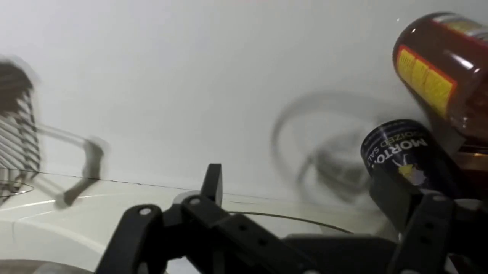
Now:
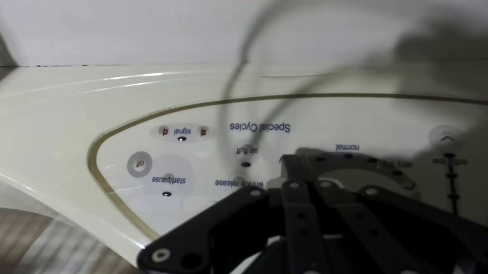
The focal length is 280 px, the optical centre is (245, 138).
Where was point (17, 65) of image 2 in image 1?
[99, 178]
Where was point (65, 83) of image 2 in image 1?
[128, 192]
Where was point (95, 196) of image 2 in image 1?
hidden
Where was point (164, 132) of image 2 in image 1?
hidden
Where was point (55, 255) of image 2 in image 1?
out of view
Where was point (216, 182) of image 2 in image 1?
hidden
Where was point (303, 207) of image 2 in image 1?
on the gripper
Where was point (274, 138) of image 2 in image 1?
hidden
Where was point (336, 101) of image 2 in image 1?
[263, 217]
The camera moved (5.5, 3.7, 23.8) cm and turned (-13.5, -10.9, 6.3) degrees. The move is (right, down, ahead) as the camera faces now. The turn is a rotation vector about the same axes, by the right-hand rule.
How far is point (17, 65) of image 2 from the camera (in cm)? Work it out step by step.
Match in image 1: (99, 178)
Lens distortion: small
Corrected for the turn = (99, 178) rotated by (13.5, 10.9, -6.3) degrees = (164, 123)
Disparity in x = 164 - 17 = 147 px
Pixels from centre = 164 - 245 = -81 px
Depth = (focal length × move right - pixels from centre × move ahead) / disparity = (280 × 5.5 - (-81) × 23.8) / 147 = (1540 - (-1927.8)) / 147 = 3467.8 / 147 = 23.6 cm
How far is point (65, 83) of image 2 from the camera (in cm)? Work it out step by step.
Match in image 1: (128, 192)
Lens distortion: small
Corrected for the turn = (128, 192) rotated by (13.5, 10.9, -6.3) degrees = (191, 133)
Disparity in x = 191 - 65 = 126 px
Pixels from centre = 191 - 245 = -54 px
Depth = (focal length × move right - pixels from centre × move ahead) / disparity = (280 × 5.5 - (-54) × 23.8) / 126 = (1540 - (-1285.2)) / 126 = 2825.2 / 126 = 22.4 cm
